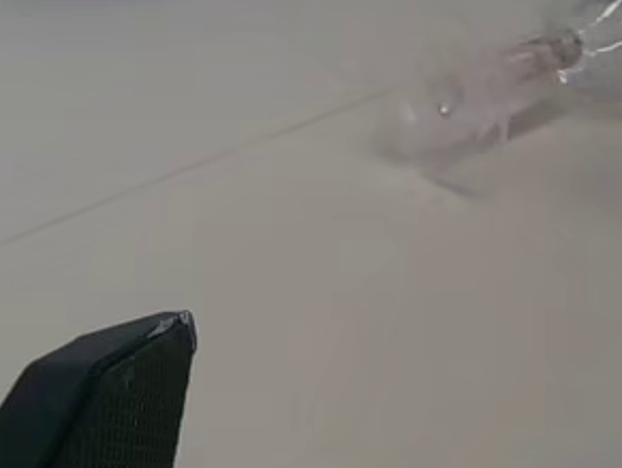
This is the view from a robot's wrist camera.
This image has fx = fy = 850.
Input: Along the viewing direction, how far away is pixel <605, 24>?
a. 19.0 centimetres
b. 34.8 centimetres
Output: b. 34.8 centimetres
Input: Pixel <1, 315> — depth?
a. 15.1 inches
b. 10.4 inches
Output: b. 10.4 inches
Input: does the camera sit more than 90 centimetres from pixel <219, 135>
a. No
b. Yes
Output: a. No
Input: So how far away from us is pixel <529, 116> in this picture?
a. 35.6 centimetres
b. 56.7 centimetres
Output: a. 35.6 centimetres
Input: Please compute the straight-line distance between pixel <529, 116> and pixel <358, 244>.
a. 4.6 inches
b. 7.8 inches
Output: a. 4.6 inches
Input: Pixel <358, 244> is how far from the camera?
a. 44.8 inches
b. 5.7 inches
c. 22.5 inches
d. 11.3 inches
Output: d. 11.3 inches
